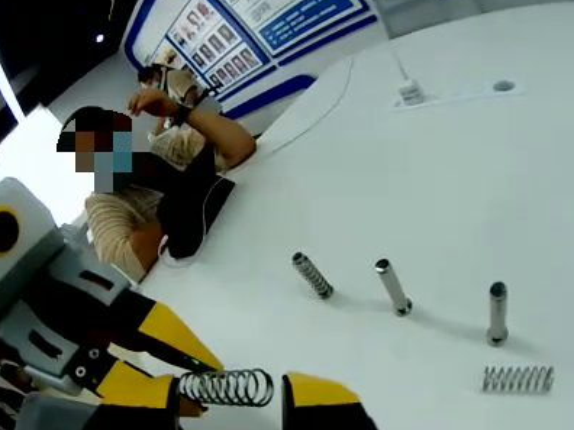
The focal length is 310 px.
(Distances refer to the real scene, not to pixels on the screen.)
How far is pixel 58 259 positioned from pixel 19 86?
170.38 inches

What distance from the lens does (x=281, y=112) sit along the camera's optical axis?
331.9 cm

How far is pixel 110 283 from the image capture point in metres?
0.146

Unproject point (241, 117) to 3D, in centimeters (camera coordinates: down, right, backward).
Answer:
(-126.1, -55.7, -378.0)

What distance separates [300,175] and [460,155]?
284 millimetres

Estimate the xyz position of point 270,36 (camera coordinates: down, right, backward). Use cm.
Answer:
(-167.6, -8.8, -252.4)

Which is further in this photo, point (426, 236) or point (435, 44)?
point (435, 44)

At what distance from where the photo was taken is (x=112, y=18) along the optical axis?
10.492 feet

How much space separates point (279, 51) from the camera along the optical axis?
262.6 cm

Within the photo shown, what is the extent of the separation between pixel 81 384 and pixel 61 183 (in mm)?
4489

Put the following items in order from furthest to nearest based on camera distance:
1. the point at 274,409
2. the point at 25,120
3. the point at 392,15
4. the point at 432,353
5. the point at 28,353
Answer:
the point at 25,120, the point at 392,15, the point at 274,409, the point at 432,353, the point at 28,353

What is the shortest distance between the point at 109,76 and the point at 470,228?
16.802 ft

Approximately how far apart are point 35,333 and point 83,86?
4.980 metres

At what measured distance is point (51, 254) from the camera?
5.67 inches

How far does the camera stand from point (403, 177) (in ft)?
1.190

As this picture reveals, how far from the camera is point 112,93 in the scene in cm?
388.8

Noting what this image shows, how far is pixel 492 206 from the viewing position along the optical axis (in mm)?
247

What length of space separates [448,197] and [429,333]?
15.2 cm

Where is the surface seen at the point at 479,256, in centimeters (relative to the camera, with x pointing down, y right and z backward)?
(3.2, 16.5, -22.1)

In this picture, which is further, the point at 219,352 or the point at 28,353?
the point at 219,352

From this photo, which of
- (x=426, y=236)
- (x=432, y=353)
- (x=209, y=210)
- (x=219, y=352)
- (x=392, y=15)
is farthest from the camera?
(x=392, y=15)

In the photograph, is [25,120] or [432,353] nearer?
[432,353]

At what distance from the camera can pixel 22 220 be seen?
0.383 ft
